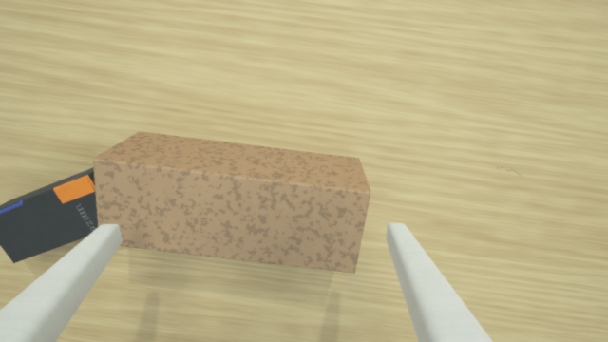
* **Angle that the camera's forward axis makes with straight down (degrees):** 20
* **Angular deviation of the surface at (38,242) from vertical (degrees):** 90
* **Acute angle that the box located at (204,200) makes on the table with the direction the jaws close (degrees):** 7
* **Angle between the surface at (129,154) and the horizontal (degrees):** 90
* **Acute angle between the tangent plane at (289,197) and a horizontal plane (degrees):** 0
